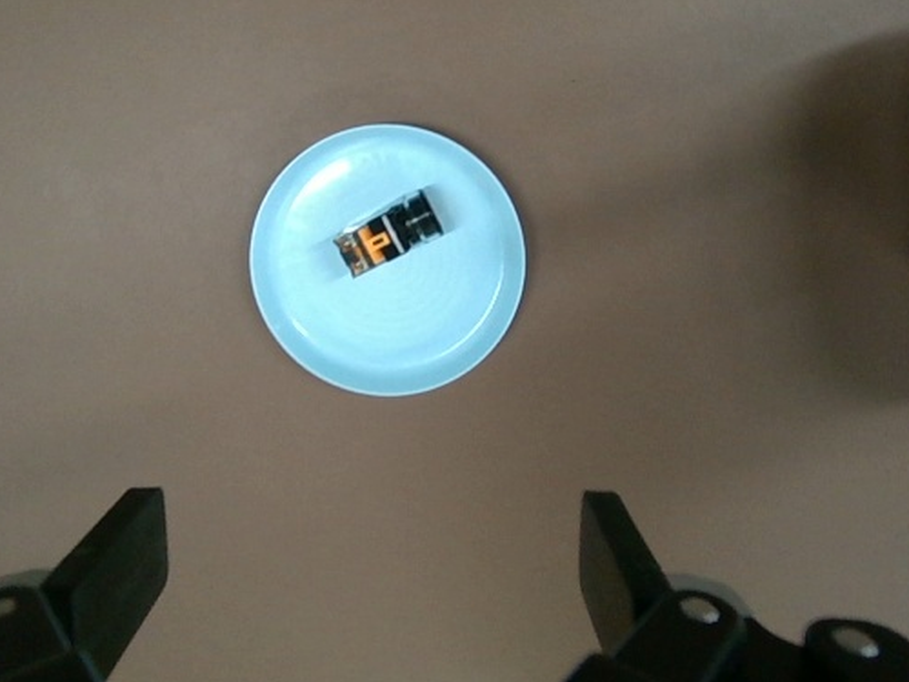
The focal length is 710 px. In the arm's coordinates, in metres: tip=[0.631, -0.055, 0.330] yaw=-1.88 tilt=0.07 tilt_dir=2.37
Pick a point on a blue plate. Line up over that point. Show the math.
Blue plate: pixel (402, 328)
Where the gripper would land: (418, 282)
Gap right in the image ≈ -0.011 m
Gap up in the image ≈ -0.033 m
Image right, in the arm's axes = (cos(yaw), sin(yaw)) = (cos(-1.88), sin(-1.88)) = (-0.304, -0.953)
Image up, in the arm's axes = (-sin(yaw), cos(yaw)) = (0.953, -0.304)
Move = gap right * image right + gap up * image up = -0.011 * (-0.304, -0.953) + (-0.033) * (0.953, -0.304) = (-0.028, 0.021) m
Target = tip + move = (0.631, -0.055) + (-0.028, 0.021) = (0.603, -0.034) m
Distance to move = sqrt((-0.028)^2 + 0.021^2) = 0.035 m
Lined up before moving (within 0.02 m)? 0.035 >= 0.02, so no
